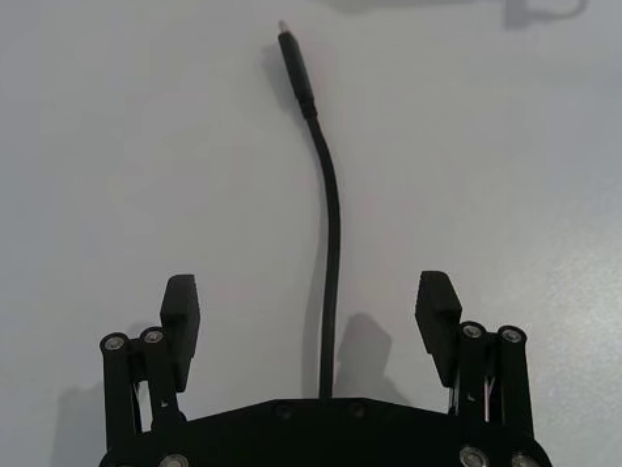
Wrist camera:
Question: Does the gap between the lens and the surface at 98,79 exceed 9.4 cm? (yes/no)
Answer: yes

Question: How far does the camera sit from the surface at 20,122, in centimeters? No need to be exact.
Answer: 22

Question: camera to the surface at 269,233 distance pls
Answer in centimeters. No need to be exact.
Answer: 21

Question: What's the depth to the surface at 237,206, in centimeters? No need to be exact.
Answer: 21

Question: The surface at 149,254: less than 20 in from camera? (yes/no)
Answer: yes

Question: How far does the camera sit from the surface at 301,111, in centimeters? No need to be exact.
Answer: 23

